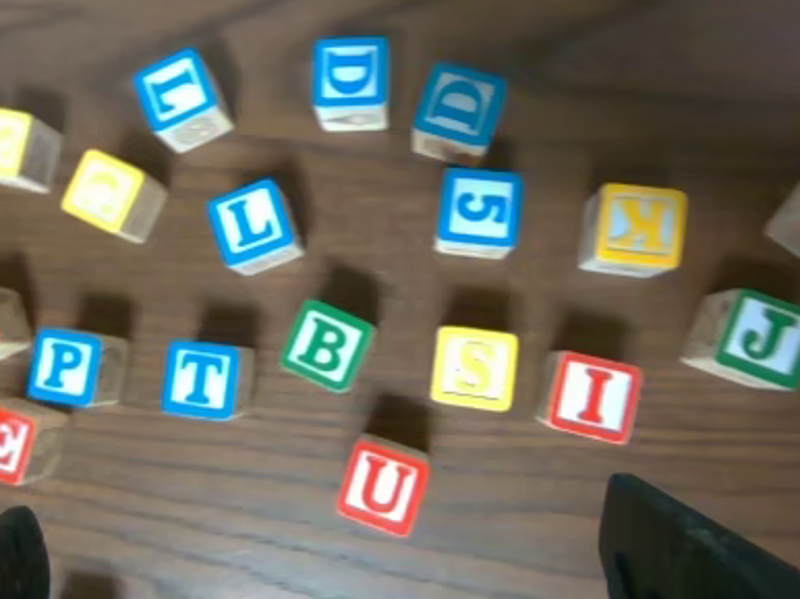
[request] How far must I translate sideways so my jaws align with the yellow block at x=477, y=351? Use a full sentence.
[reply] The TCP must translate sideways to align with the yellow block at x=477, y=351, by 6.7cm to the right.
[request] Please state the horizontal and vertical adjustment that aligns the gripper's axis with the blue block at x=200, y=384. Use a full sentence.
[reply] The in-plane displacement from the gripper axis to the blue block at x=200, y=384 amounts to 4.3cm to the left and 7.5cm down.
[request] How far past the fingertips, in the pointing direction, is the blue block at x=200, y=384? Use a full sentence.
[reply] To be level with the blue block at x=200, y=384, the gripper must still advance 16.9cm.
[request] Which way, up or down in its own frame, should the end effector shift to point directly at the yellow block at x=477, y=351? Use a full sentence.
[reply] For pointing at the yellow block at x=477, y=351, the required vertical shift in the end effector's frame is down.
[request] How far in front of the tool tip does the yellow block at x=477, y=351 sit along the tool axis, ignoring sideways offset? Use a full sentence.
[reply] Along the tool axis, the yellow block at x=477, y=351 sits beyond the tool tip by 16.0cm.
